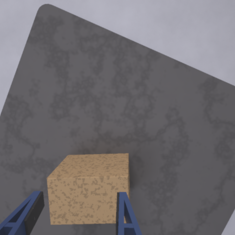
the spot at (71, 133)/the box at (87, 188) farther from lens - the spot at (71, 133)
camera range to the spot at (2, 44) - 326 millimetres
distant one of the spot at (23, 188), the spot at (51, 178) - the spot at (23, 188)
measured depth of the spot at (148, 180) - 339 millimetres
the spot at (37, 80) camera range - 328 millimetres
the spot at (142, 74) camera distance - 319 millimetres
